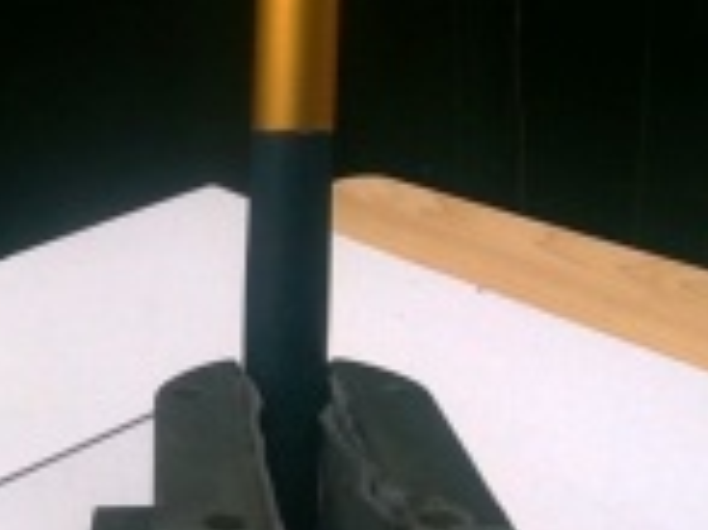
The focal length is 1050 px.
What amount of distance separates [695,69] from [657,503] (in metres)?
1.304

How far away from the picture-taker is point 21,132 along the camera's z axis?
104.9 centimetres

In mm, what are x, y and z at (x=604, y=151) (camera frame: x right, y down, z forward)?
(338, -152, 1550)

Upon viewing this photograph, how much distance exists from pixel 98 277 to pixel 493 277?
177 millimetres

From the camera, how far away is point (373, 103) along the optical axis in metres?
1.455

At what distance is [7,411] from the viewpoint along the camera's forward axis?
0.363 meters

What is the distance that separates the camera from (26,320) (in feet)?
1.426

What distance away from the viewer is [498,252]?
0.508m

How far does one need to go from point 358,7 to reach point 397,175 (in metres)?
0.232

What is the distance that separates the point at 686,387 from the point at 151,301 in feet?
0.701

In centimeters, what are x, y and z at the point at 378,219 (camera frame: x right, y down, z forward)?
(1.0, -2.3, 56.1)

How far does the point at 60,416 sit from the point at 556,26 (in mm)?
1223

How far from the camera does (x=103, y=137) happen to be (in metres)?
1.110

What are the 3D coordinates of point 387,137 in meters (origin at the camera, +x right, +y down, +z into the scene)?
(0.039, -0.170, 1.474)

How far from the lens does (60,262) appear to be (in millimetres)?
493

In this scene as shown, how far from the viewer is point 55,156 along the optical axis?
1078mm

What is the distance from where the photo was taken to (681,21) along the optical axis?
1490 mm

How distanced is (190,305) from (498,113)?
1114 mm

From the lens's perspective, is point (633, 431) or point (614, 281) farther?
point (614, 281)
